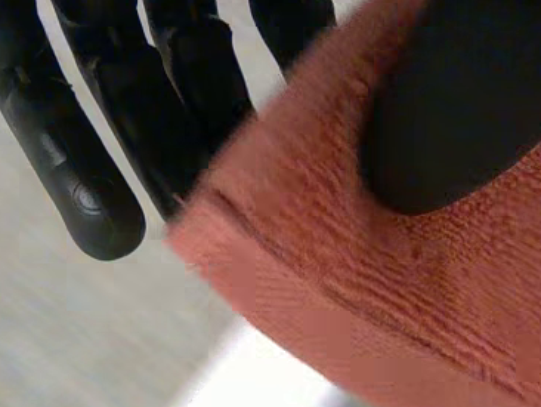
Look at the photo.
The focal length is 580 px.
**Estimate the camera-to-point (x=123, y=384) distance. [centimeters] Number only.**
59.1

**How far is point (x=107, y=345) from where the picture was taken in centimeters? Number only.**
58.5

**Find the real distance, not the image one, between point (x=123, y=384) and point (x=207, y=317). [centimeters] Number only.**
11.2

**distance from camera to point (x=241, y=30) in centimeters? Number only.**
60.3

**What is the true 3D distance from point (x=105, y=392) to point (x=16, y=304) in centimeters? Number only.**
12.9

